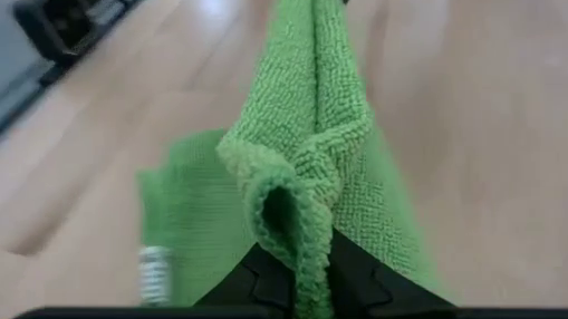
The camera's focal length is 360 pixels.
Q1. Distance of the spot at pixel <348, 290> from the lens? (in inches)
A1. Looks like 2.6 inches.

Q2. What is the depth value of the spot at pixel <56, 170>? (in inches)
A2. That's 7.4 inches.

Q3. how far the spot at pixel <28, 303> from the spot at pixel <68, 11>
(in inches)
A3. Around 8.9 inches.

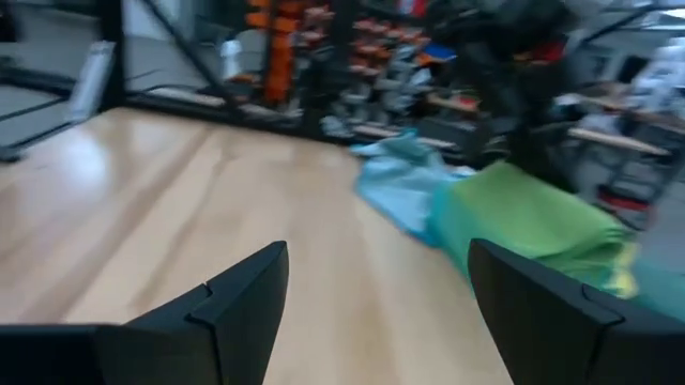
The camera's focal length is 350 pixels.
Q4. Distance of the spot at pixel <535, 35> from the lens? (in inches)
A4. Looks like 14.8 inches.

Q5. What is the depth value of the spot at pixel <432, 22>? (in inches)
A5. That's 17.0 inches.

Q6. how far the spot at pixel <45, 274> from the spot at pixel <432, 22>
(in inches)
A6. Around 18.5 inches.

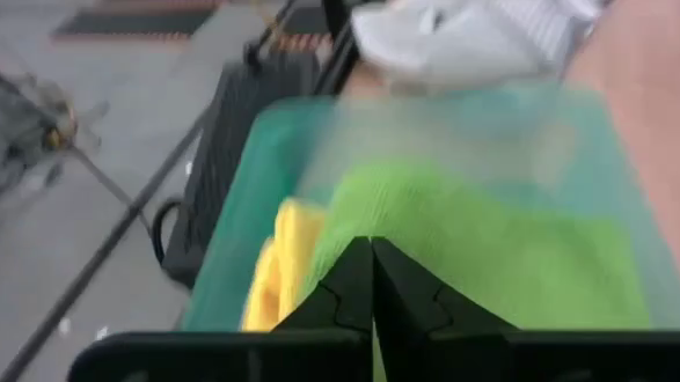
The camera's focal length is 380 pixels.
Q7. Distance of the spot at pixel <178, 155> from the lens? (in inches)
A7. Looks like 64.1 inches.

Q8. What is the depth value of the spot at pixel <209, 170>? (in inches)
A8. That's 27.9 inches.

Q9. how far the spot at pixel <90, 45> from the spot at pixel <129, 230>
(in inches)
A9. Around 72.5 inches.

